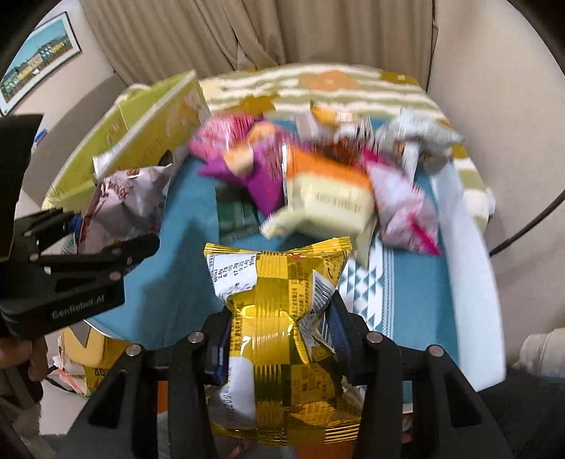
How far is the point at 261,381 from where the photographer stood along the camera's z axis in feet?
0.233

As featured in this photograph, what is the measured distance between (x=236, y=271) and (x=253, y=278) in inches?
0.40

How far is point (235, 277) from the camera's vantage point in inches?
4.06

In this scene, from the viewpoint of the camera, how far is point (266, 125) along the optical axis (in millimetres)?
240

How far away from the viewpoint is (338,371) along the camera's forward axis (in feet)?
0.256

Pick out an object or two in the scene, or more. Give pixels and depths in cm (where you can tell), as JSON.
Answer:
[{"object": "cloth", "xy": [184, 268], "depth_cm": 23.4}, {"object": "chocolate bag", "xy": [131, 205]}, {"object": "dark green packet", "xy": [237, 212], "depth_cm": 25.3}, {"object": "gold foil snack bag", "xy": [279, 318], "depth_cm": 8.8}]

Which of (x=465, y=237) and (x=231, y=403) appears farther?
(x=465, y=237)

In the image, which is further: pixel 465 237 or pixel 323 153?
pixel 323 153

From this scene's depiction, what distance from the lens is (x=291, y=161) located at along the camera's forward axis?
202 millimetres

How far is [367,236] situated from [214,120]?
0.851ft

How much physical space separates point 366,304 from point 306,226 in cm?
9.3

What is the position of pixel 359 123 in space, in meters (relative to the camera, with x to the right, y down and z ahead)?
(0.083, -0.129, 0.199)

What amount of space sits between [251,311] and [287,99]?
851 mm

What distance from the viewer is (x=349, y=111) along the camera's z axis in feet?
2.059

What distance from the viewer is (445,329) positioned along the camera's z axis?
0.156 m

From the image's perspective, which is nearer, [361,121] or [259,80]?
[361,121]

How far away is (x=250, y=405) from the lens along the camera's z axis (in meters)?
0.066

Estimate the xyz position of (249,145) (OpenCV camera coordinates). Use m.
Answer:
(-0.035, -0.103, 0.214)
